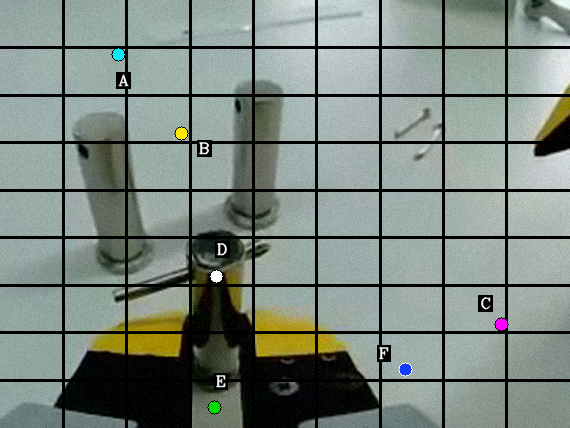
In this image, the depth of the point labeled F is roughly 14.1 cm.
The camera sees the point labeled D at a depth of 9.4 cm.
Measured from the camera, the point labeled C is 15.6 cm away.
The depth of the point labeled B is 24.4 cm.
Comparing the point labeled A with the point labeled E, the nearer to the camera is the point labeled E.
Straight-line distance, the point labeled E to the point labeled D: 5.9 cm.
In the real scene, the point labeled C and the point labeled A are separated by 36.6 cm, point to point.
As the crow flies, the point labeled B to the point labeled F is 18.5 cm.
